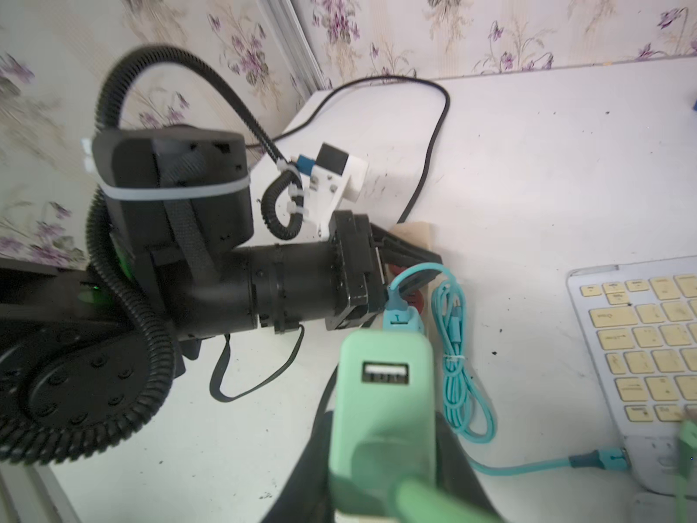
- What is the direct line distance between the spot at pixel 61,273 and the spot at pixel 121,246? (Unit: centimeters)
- My estimate is 2.7 cm.
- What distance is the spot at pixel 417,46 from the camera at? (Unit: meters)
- Close to 0.551 m.
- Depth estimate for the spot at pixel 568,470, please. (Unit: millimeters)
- I'd estimate 187 mm.
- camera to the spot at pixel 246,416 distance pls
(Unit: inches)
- Estimated at 12.1 in.
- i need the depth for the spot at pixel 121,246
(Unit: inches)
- It's about 6.3 in away.
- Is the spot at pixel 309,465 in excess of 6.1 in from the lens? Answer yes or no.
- no
